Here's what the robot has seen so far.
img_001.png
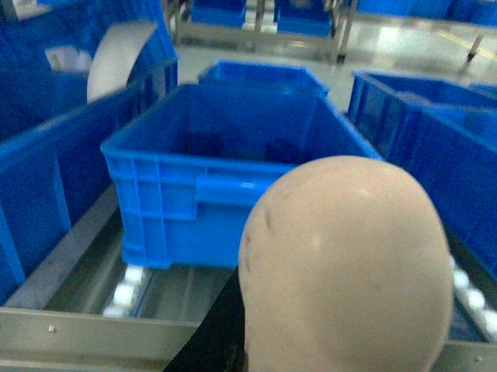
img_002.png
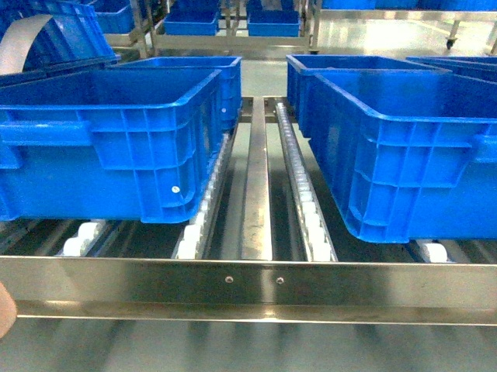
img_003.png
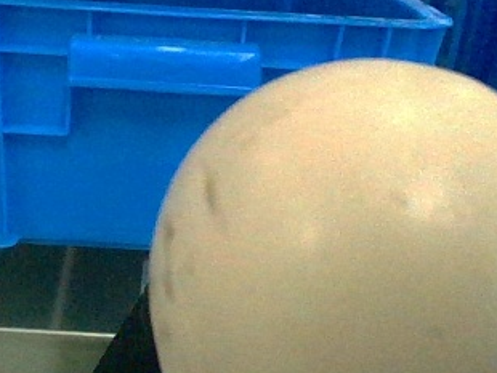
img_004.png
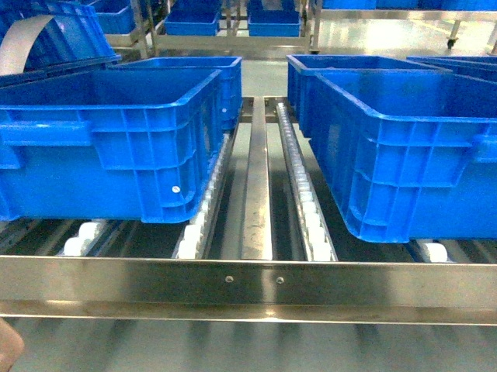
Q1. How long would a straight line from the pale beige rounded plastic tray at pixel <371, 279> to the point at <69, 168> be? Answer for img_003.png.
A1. 329 mm

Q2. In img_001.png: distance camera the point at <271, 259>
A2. 76 mm

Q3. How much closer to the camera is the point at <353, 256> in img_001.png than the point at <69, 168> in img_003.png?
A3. 308 mm

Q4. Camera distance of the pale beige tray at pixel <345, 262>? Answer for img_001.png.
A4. 68 mm

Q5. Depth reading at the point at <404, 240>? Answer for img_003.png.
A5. 70 mm

